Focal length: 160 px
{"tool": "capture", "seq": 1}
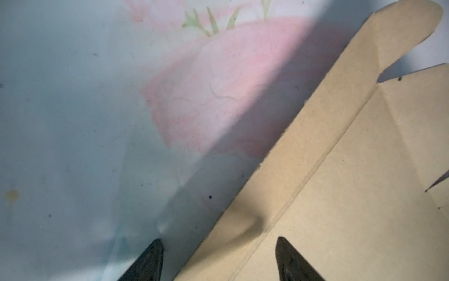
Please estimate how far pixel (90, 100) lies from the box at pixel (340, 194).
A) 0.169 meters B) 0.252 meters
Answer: A
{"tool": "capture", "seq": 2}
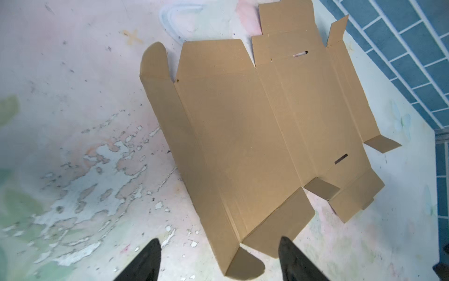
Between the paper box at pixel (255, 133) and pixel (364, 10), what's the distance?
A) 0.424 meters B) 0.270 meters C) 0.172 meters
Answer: A
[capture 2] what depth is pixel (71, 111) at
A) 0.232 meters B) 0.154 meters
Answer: B
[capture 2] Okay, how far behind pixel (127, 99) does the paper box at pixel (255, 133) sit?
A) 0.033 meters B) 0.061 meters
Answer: B
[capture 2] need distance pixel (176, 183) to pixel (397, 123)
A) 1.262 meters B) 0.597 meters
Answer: B
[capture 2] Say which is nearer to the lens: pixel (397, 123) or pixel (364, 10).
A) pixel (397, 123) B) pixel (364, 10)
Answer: B
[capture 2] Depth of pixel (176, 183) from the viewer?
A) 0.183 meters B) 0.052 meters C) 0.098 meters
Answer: A
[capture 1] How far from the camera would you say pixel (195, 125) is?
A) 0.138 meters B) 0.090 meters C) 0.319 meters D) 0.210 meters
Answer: B
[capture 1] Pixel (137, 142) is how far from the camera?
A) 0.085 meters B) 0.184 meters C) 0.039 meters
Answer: A
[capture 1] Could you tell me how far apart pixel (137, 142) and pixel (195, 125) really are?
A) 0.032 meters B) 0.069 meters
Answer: A
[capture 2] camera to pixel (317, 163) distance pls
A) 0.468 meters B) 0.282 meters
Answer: B
